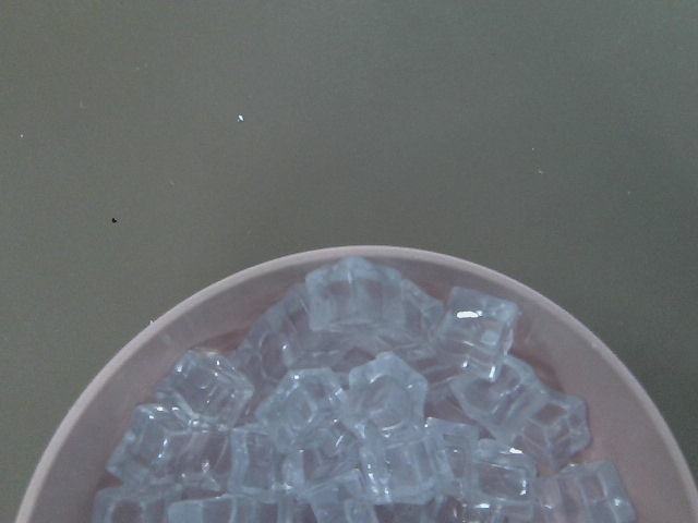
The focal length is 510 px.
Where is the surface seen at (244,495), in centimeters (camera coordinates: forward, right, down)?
(17.2, -3.6, 7.9)

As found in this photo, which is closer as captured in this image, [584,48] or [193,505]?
[193,505]

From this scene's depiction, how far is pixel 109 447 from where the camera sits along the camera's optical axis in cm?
16.1

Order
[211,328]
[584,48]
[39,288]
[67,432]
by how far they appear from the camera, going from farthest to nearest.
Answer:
[584,48] → [39,288] → [211,328] → [67,432]

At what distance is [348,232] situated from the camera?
25.2 cm

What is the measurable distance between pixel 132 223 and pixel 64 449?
0.420 feet

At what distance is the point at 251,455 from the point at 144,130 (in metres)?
0.169

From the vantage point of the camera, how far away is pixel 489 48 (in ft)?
0.900

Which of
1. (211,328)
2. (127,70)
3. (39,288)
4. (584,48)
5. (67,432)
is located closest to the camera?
(67,432)

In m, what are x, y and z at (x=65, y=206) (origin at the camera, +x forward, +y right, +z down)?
(0.244, -0.137, -0.028)

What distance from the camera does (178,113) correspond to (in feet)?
0.840

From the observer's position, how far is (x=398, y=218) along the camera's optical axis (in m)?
0.255

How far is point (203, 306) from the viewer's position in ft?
0.482

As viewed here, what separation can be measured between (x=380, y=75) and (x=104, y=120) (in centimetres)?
14.2

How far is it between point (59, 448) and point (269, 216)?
0.459ft

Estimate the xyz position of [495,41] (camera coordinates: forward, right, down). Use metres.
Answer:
(0.275, 0.079, -0.121)

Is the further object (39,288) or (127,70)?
(127,70)

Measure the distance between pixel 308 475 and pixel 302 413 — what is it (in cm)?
2.1

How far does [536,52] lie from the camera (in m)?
0.276

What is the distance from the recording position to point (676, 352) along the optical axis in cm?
25.3

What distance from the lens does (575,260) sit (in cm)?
25.8

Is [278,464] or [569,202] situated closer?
[278,464]

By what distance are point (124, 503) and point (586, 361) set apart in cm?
15.6
